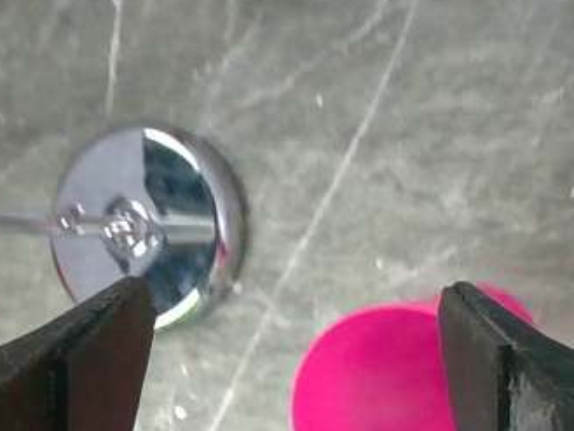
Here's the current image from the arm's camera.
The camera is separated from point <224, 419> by 44.9 centimeters.
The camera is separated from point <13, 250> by 52.7 centimeters.
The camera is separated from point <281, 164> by 43.7 centimeters.
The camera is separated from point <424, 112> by 40.0 centimeters.
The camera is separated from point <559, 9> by 37.0 centimeters.
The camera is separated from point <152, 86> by 48.0 centimeters.
